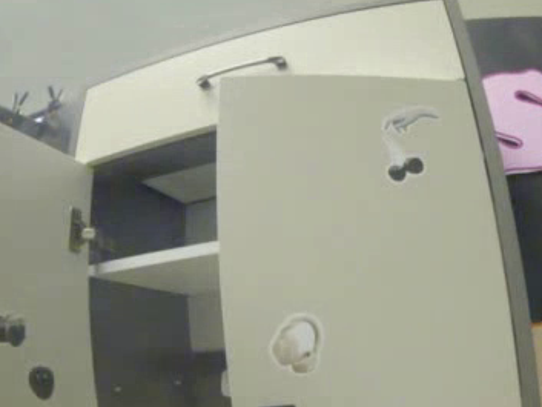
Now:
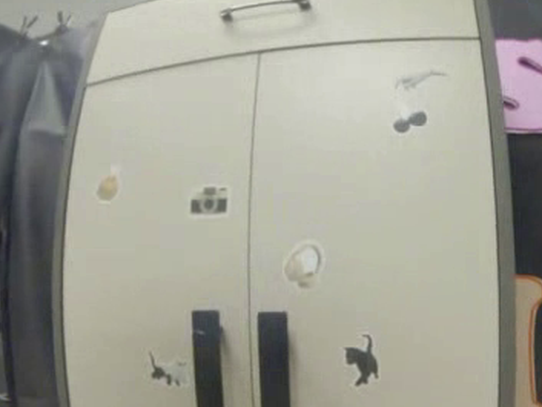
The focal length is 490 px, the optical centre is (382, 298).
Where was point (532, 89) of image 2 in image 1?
[533, 124]
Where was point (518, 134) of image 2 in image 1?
[523, 174]
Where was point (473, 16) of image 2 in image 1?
[455, 53]
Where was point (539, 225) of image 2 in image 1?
out of view
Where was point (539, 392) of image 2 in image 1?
out of view
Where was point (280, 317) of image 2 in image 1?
out of view
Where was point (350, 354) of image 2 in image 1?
out of view
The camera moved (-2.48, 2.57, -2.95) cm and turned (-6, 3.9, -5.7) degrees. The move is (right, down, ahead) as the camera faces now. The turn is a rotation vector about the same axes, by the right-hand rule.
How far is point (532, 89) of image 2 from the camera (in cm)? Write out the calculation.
In image 1: (533, 124)
Lens distortion: too large to triangulate
Depth by eye ~ 85.6 cm
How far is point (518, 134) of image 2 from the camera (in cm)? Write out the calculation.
In image 1: (523, 174)
Lens distortion: too large to triangulate
Depth by eye ~ 85.2 cm
